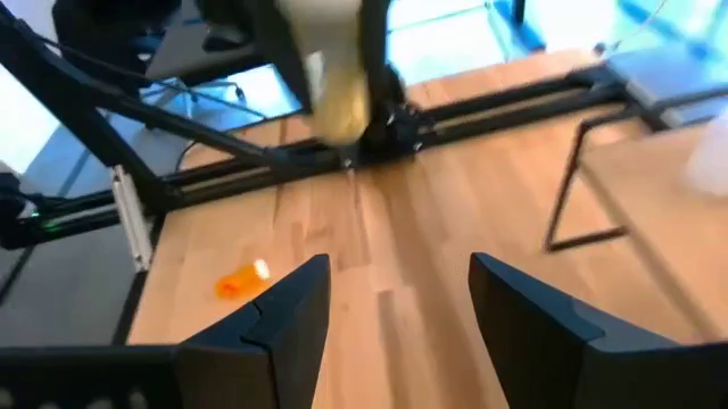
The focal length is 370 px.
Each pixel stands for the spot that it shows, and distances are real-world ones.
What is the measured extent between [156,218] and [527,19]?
257.3cm

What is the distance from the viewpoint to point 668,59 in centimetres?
185.6

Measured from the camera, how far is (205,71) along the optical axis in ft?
2.599

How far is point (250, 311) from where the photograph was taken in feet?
0.226

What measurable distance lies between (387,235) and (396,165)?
12.7 cm

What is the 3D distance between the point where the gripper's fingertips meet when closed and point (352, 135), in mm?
67

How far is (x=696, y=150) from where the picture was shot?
0.280 metres

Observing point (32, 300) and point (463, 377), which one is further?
point (32, 300)

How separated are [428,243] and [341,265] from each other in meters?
0.110

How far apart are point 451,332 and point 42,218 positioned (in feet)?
2.184

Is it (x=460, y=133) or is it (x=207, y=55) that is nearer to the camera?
(x=460, y=133)

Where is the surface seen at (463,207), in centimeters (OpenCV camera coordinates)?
(11.9, 0.4, 47.8)

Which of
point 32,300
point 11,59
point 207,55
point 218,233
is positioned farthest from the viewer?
point 32,300

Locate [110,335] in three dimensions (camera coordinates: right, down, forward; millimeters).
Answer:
(-329, 166, 460)

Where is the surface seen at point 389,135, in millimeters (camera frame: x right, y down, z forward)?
(27, -102, 548)

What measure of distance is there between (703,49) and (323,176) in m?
2.300

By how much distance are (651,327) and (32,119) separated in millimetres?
3330

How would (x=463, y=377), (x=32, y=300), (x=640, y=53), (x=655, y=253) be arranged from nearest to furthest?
1. (x=655, y=253)
2. (x=463, y=377)
3. (x=32, y=300)
4. (x=640, y=53)

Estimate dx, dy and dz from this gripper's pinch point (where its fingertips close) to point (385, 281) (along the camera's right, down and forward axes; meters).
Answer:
(0.005, 0.072, 0.323)

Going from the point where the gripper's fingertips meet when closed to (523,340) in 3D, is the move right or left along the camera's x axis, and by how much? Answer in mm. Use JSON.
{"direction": "right", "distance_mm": 21}

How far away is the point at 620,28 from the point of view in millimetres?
2113

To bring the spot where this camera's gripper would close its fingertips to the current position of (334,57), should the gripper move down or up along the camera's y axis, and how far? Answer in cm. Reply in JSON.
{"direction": "up", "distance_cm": 7.0}

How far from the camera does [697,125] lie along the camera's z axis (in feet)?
0.965

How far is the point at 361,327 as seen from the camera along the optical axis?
40.1cm

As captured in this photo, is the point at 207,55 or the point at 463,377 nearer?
the point at 463,377

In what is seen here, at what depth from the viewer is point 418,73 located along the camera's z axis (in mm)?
2208

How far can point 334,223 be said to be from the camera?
0.505 meters
